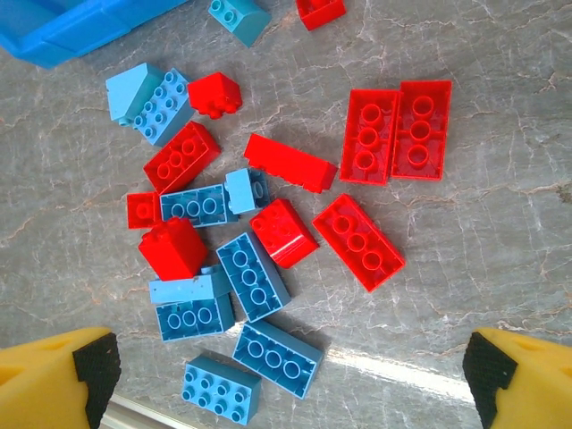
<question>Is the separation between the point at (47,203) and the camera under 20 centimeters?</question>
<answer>no</answer>
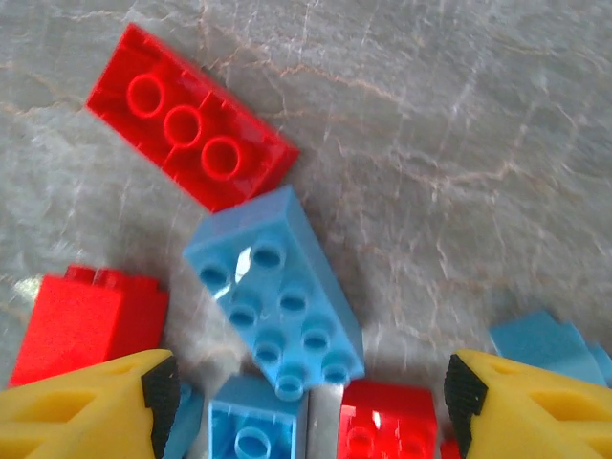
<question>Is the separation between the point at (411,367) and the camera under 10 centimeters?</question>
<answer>no</answer>
